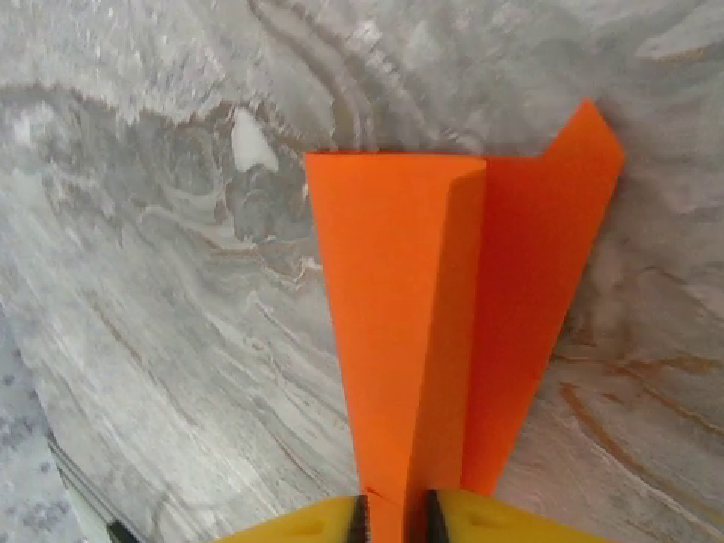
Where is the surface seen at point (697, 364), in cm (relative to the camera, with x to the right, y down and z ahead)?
(5.3, 1.5, 9.0)

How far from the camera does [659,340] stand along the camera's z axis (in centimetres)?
9.3

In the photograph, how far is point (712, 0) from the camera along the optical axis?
74 mm

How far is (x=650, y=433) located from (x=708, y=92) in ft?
0.19

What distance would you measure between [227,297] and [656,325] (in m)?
0.15

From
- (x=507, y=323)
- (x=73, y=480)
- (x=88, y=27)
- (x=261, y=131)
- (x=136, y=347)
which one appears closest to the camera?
(x=507, y=323)

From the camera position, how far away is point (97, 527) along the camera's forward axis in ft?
2.11

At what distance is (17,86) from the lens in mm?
310

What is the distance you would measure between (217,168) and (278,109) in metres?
0.04

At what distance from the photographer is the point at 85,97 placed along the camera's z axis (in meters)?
0.25

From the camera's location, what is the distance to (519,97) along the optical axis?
9.9 centimetres

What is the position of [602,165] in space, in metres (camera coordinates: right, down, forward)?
(0.037, -0.016, 0.090)

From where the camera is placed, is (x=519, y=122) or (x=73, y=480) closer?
(x=519, y=122)

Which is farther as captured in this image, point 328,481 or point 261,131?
point 328,481

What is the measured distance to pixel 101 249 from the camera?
0.973ft

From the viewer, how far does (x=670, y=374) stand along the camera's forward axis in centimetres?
9.4

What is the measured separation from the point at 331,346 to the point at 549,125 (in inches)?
3.69
